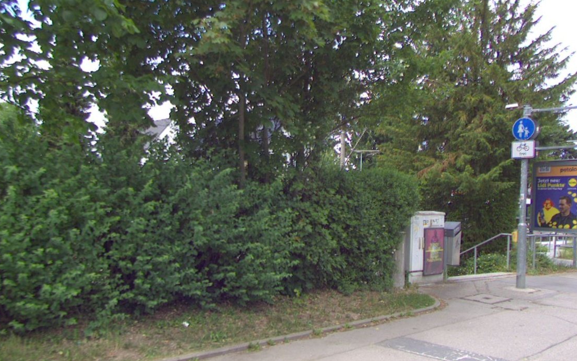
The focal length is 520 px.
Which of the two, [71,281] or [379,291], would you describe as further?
[379,291]

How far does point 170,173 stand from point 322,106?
131 inches

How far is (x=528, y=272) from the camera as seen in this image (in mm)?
12385

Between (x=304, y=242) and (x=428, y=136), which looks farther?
(x=428, y=136)

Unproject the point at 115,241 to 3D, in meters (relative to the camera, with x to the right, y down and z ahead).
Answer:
(-1.86, 0.63, 5.42)

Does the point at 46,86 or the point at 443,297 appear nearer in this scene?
the point at 46,86

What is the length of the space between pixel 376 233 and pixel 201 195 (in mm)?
3641

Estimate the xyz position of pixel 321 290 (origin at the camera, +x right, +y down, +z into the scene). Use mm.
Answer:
(502, 1632, 7954)

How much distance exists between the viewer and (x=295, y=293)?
757 cm

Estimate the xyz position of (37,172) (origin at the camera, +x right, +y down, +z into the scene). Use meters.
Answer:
(-2.34, -0.08, 4.66)

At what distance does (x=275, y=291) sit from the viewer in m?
7.52

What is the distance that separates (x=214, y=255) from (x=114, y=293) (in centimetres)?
133

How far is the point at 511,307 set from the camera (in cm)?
819

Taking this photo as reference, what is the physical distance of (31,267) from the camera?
459 centimetres

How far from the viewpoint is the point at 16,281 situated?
467cm

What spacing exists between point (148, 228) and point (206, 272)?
3.64ft

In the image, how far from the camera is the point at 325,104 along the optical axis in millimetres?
7881

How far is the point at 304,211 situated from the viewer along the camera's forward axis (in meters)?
7.76

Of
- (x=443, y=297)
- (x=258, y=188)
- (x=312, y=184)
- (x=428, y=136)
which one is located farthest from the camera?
(x=428, y=136)

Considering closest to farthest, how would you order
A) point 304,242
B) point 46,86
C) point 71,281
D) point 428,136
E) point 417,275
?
point 71,281 → point 46,86 → point 304,242 → point 417,275 → point 428,136

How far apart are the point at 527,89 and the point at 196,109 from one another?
8.54m

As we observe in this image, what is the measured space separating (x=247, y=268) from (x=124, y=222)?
178cm

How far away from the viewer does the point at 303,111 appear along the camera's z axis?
25.2ft
